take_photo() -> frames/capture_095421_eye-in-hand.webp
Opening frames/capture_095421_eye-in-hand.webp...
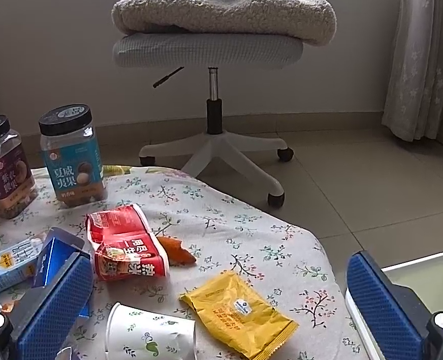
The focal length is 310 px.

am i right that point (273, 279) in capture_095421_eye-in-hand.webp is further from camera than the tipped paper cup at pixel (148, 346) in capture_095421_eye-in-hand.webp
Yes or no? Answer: Yes.
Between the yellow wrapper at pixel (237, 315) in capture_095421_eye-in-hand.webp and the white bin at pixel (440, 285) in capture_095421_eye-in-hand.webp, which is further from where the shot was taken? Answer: The white bin.
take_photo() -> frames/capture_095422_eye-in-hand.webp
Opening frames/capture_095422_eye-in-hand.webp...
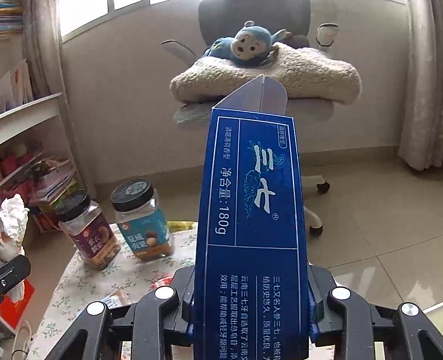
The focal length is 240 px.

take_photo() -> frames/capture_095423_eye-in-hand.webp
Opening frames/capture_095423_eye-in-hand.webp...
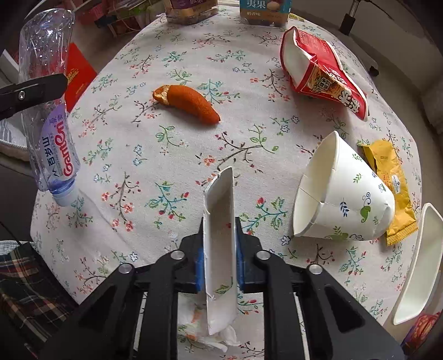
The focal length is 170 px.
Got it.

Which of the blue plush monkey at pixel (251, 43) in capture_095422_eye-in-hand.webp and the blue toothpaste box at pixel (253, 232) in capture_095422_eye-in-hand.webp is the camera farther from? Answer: The blue plush monkey.
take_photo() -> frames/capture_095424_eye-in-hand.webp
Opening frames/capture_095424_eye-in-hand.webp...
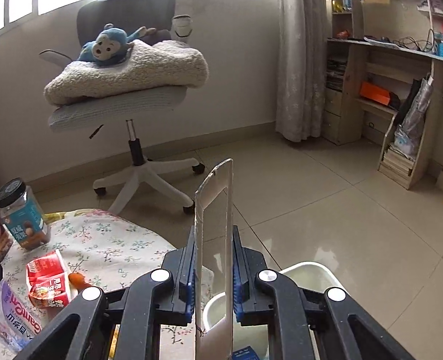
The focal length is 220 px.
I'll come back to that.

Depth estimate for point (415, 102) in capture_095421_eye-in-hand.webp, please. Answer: 119.0 centimeters.
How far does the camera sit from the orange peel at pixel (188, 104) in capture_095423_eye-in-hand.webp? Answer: 15.8 centimeters.
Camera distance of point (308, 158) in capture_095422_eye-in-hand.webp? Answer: 130.6 centimeters.
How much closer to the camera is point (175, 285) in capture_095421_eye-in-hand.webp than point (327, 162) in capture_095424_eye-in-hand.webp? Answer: 82.0 centimeters.
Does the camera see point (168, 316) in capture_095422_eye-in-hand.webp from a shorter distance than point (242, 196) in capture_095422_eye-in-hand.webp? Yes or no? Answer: Yes.
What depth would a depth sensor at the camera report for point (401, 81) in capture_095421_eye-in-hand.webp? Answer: 120.7 centimeters.
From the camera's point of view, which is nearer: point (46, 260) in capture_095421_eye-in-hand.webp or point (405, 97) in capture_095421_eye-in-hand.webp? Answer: Point (46, 260) in capture_095421_eye-in-hand.webp.
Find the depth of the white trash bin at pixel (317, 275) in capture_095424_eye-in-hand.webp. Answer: 34.4 centimeters.
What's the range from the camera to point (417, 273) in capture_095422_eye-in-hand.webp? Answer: 53.0 centimeters.
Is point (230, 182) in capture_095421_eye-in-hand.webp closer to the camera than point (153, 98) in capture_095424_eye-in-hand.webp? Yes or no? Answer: No.
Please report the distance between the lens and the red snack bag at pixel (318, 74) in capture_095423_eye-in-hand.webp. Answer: 11.6 centimeters.
